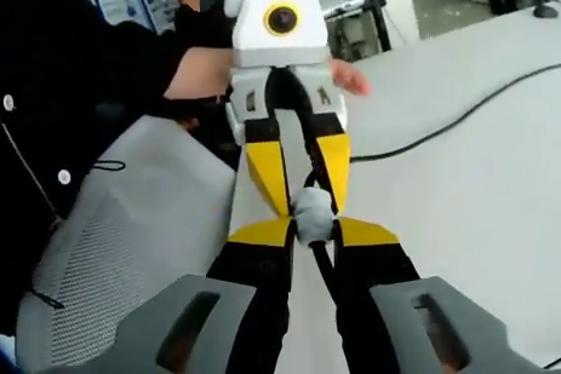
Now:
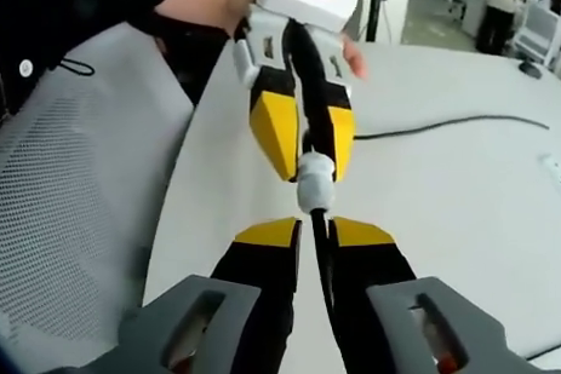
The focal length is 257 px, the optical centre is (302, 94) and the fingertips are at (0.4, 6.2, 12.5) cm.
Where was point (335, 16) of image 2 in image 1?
[309, 48]
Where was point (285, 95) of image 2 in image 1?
[270, 140]
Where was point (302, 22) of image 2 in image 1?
[283, 66]
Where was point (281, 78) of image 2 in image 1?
[265, 126]
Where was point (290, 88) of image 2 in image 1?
[274, 133]
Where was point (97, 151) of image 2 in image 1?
[150, 234]
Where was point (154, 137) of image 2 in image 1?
[203, 209]
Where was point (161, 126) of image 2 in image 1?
[209, 197]
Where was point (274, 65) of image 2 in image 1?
[257, 117]
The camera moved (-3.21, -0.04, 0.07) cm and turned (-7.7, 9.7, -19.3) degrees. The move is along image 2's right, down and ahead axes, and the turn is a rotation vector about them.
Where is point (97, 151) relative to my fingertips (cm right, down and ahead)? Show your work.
Match in image 1: (150, 234)
Lens distortion: large, but it mostly cancels out here
Corrected for the turn = (150, 234) rotated by (7.7, -9.7, 19.3) degrees = (58, 139)
Parallax in x = 58 - 97 = -39 px
Pixels from centre = 58 - 302 = -244 px
Depth = (focal length * move right - pixels from centre * move ahead) / parallax = (257 * (-3.21) - (-244) * 0.07) / (-39) = (-824.97 - (-17.08)) / (-39) = -807.89 / (-39) = 20.7 cm
Right of the camera ~ -22.2 cm
Down from the camera ~ 6.2 cm
From the fingertips = (right, down, depth) - fingertips = (-22.2, 6.2, 20.7) - (0.4, 6.2, 12.5) = (-22.6, 0.0, 8.2) cm
If I closed now, would that point be between the fingertips? no
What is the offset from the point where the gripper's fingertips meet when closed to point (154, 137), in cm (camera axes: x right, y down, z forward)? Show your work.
Match in image 1: (203, 209)
Lens distortion: large, but it mostly cancels out here
Corrected for the turn = (203, 209) rotated by (7.7, -9.7, 19.3) degrees = (126, 131)
Parallax in x = 126 - 154 = -28 px
Pixels from centre = 126 - 302 = -176 px
Depth = (focal length * move right - pixels from centre * move ahead) / parallax = (257 * (-3.21) - (-176) * 0.07) / (-28) = (-824.97 - (-12.32)) / (-28) = -812.65 / (-28) = 29.0 cm
Right of the camera ~ -19.3 cm
Down from the camera ~ 5.5 cm
From the fingertips = (right, down, depth) - fingertips = (-19.3, 5.5, 29.0) - (0.4, 6.2, 12.5) = (-19.7, -0.7, 16.5) cm
If I closed now, would that point be between the fingertips? no
